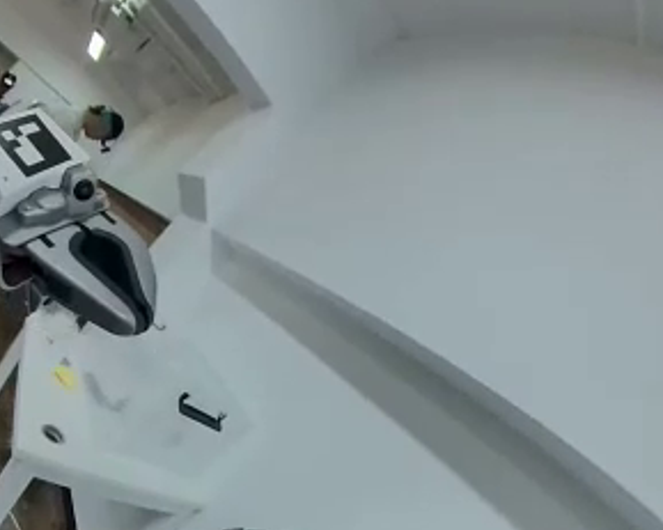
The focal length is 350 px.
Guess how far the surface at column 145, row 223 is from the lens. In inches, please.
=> About 104.7 inches from the camera.
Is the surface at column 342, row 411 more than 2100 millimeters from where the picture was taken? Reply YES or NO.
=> NO.
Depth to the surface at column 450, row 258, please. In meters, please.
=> Maybe 0.858 meters.
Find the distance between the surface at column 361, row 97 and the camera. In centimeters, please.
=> It's about 167.7 centimeters away.
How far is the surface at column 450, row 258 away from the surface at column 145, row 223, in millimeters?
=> It comes to 2554 millimeters.
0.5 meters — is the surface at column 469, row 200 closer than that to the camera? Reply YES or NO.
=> NO.
